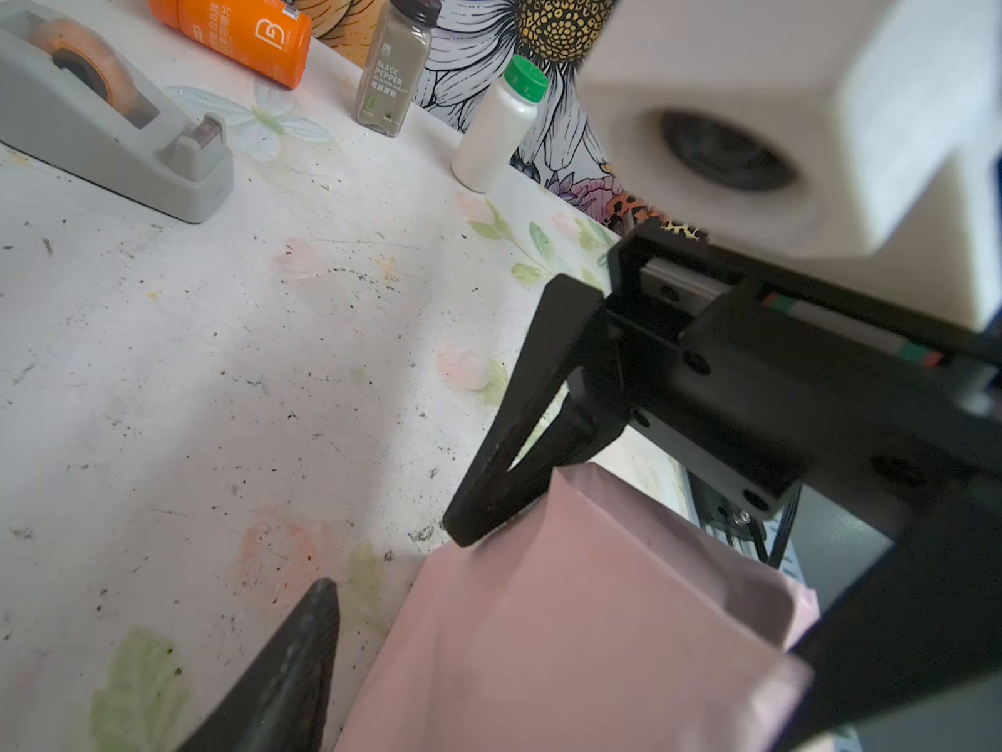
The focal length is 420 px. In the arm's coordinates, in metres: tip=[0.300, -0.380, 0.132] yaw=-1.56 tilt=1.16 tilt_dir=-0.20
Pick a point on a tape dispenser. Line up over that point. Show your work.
Tape dispenser: at (63, 100)
Going straight down, the gripper lands at: (329, 654)
Gap right in the picture ~ -0.177 m
Gap up in the picture ~ 0.213 m
Picture right, in the arm's axes = (cos(yaw), sin(yaw)) = (cos(-1.56), sin(-1.56)) = (0.011, -1.000)
Picture up, in the arm's axes = (-sin(yaw), cos(yaw)) = (1.000, 0.011)
Move = gap right * picture right + gap up * picture up = -0.177 * (0.011, -1.000) + 0.213 * (1.000, 0.011) = (0.211, 0.179) m
Goal = tip + move = (0.300, -0.380) + (0.211, 0.179) = (0.511, -0.201) m
Length of the move = sqrt(0.211**2 + 0.179**2) = 0.277 m
Lined up before moving (within 0.02 m)? 0.277 >= 0.02, so no
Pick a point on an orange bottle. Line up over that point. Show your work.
Orange bottle: at (260, 32)
Going straight down, the gripper lands at: (329, 654)
Gap right in the picture ~ -0.123 m
Gap up in the picture ~ 0.375 m
Picture right, in the arm's axes = (cos(yaw), sin(yaw)) = (cos(-1.56), sin(-1.56)) = (0.011, -1.000)
Picture up, in the arm's axes = (-sin(yaw), cos(yaw)) = (1.000, 0.011)
Move = gap right * picture right + gap up * picture up = -0.123 * (0.011, -1.000) + 0.375 * (1.000, 0.011) = (0.374, 0.127) m
Goal = tip + move = (0.300, -0.380) + (0.374, 0.127) = (0.674, -0.253) m
Length of the move = sqrt(0.374**2 + 0.127**2) = 0.395 m
Lined up before moving (within 0.02 m)? 0.395 >= 0.02, so no
